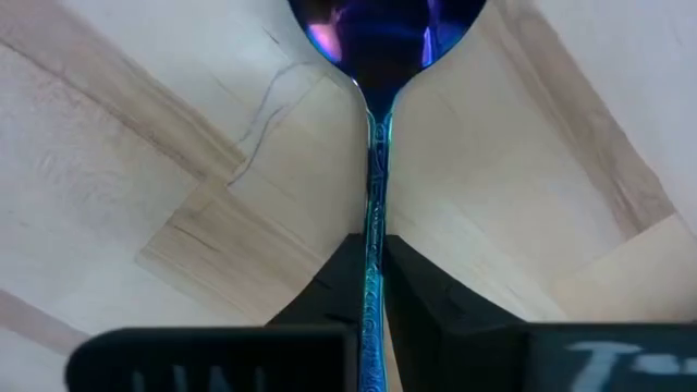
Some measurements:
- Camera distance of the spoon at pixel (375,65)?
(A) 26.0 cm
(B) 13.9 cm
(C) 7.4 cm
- C
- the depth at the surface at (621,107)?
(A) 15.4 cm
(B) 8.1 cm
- B
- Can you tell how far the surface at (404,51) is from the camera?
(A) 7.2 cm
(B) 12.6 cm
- A
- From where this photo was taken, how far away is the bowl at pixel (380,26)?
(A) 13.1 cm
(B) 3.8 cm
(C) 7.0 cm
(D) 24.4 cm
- C
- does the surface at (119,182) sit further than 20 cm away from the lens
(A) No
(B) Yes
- A
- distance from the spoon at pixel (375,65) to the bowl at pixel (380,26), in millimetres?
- 8 mm
